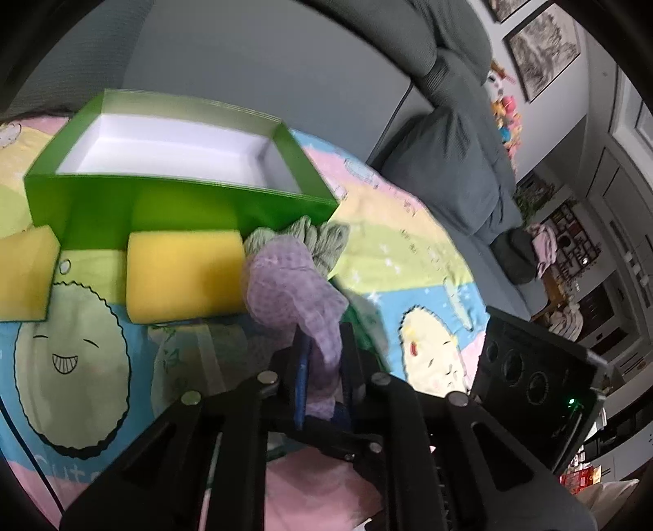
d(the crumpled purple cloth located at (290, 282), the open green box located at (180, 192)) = 0.093 m
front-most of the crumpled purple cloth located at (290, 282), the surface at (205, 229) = the crumpled purple cloth located at (290, 282)
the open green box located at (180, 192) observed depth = 0.132 m
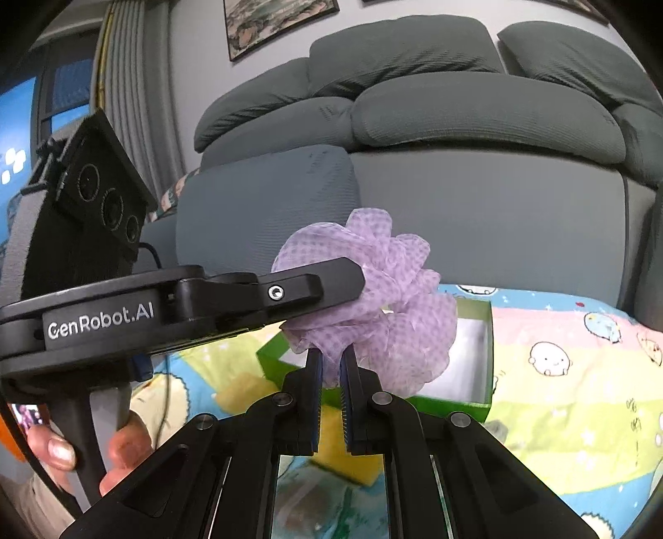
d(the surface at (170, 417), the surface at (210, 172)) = 0.673 m
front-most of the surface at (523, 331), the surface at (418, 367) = the surface at (418, 367)
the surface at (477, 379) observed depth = 0.258 m
